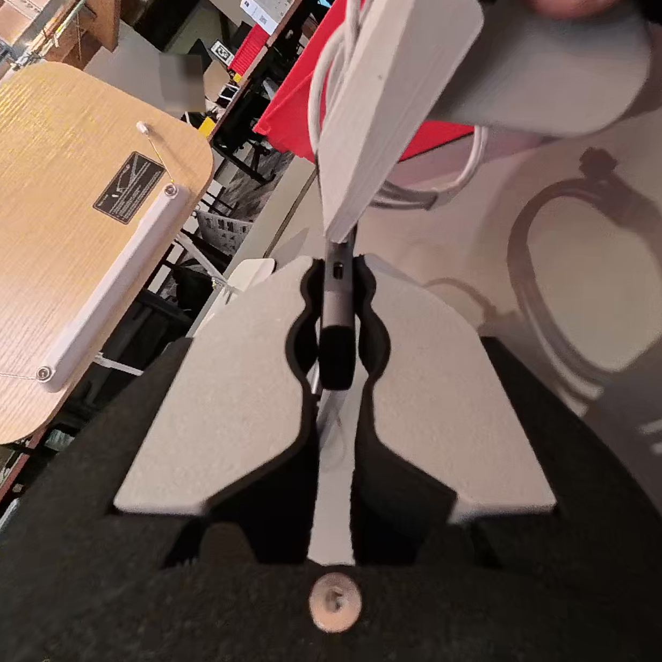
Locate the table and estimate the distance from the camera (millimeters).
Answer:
[531,287], 183 millimeters

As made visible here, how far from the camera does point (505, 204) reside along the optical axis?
0.730 ft

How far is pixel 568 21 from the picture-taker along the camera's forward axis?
7.6 cm

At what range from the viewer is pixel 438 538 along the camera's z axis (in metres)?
0.060

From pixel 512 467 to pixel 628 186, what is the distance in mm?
156

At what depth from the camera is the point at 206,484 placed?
0.068 metres

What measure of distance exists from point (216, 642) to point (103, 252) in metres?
0.426

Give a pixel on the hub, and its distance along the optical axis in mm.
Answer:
(335,304), 105 mm

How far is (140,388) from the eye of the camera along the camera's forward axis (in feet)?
0.276

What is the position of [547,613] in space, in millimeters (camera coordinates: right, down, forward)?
(24, 31, 50)

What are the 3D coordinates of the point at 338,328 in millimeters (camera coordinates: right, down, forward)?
(2, -1, 100)

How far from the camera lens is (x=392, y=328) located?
0.097 meters

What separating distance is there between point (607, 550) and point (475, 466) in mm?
19

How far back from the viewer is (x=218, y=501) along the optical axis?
0.066 meters

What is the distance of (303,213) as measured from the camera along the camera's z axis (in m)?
0.505

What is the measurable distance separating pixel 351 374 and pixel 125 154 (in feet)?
1.404
